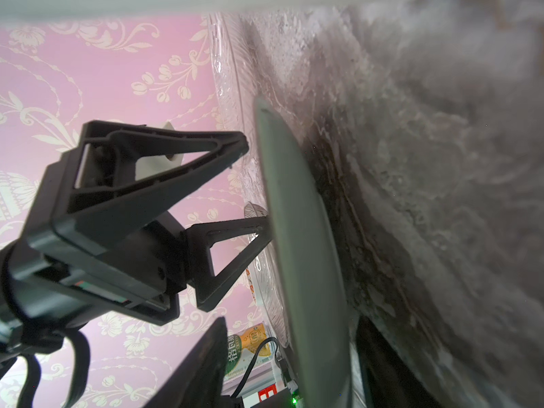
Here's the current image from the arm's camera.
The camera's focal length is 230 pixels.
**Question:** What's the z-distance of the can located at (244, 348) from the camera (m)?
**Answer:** about 0.44 meters

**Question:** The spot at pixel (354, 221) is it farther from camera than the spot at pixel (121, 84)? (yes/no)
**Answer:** no

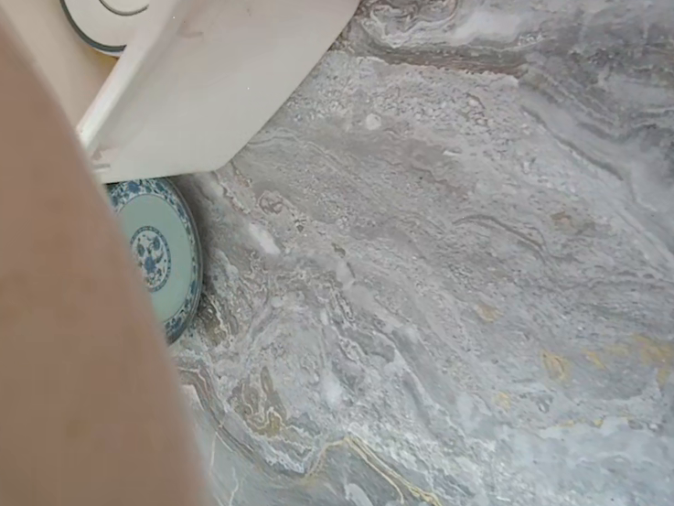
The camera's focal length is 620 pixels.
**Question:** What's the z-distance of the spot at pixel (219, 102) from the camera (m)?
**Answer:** about 0.37 meters

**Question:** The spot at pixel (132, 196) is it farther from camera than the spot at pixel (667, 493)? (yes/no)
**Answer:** yes

